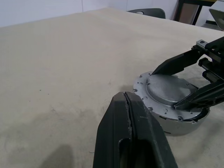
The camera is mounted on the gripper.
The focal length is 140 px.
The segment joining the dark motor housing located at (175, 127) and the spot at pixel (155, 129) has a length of 10.8 cm.
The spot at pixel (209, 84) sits 15.0 cm from the camera.
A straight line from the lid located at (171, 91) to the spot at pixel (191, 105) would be 3.1 cm long.
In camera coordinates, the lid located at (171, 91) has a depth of 17.7 cm.
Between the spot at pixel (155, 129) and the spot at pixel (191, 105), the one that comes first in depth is the spot at pixel (155, 129).
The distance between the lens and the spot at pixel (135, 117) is 6.6 cm.
